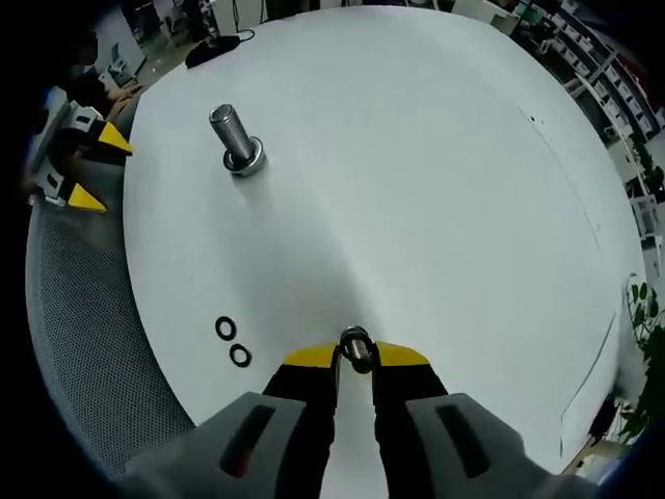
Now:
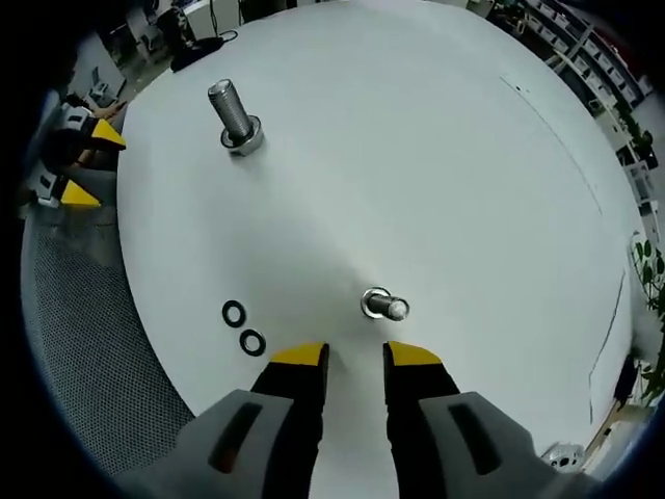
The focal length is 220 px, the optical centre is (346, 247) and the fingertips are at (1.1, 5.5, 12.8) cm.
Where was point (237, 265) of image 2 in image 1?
[232, 284]
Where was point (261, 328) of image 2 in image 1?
[250, 342]
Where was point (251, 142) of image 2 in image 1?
[253, 166]
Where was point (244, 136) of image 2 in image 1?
[246, 159]
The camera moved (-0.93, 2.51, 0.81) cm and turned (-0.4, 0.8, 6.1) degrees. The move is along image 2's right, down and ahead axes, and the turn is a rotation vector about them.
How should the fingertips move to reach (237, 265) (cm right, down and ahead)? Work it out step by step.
Same point in image 1: (232, 284)
Lens distortion: too large to triangulate
Depth by eye: about 14.2 cm
Right of the camera: about -7.8 cm
Down from the camera: about 1.3 cm
From the fingertips = (right, down, depth) - fingertips = (-7.8, 1.3, 14.2) - (1.1, 5.5, 12.8) = (-8.9, -4.2, 1.4) cm
Between the fingers? no
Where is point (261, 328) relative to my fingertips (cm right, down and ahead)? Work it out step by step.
Same point in image 1: (250, 342)
Lens distortion: too large to triangulate
Depth by eye: about 13.3 cm
Right of the camera: about -5.7 cm
Down from the camera: about 5.5 cm
From the fingertips = (right, down, depth) - fingertips = (-5.7, 5.5, 13.3) - (1.1, 5.5, 12.8) = (-6.8, 0.0, 0.5) cm
Between the fingers? no
